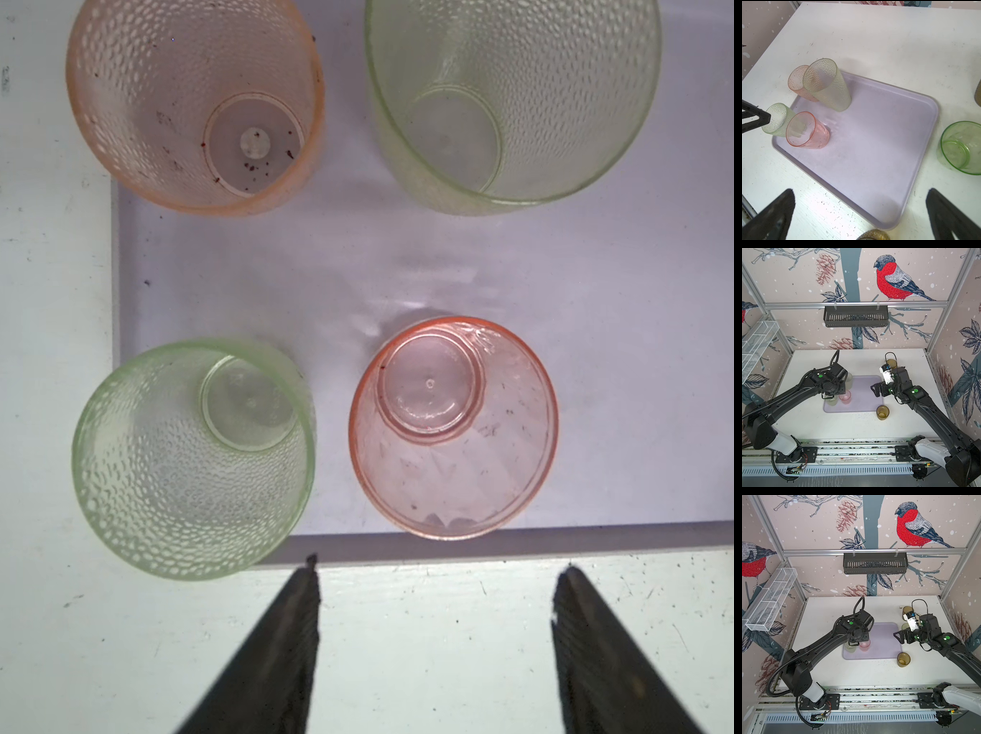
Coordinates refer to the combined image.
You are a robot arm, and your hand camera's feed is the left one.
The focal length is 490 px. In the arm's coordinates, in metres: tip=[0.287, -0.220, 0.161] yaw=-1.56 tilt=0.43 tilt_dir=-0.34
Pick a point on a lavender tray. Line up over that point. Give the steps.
Lavender tray: pixel (679, 343)
Going straight down, the gripper lands at: (382, 408)
Offset right in the image ≈ 0.158 m
Offset up in the image ≈ 0.025 m
Image right, in the arm's axes = (cos(yaw), sin(yaw)) = (cos(-1.56), sin(-1.56)) = (0.011, -1.000)
Image up, in the arm's axes = (-sin(yaw), cos(yaw)) = (1.000, 0.011)
Move = offset right * image right + offset up * image up = 0.158 * (0.011, -1.000) + 0.025 * (1.000, 0.011) = (0.027, -0.158) m
Goal = tip + move = (0.287, -0.220) + (0.027, -0.158) = (0.314, -0.378) m
Length of the move = sqrt(0.027^2 + (-0.158)^2) = 0.160 m
Lined up to begin with (within 0.02 m)? 0.160 >= 0.02, so no
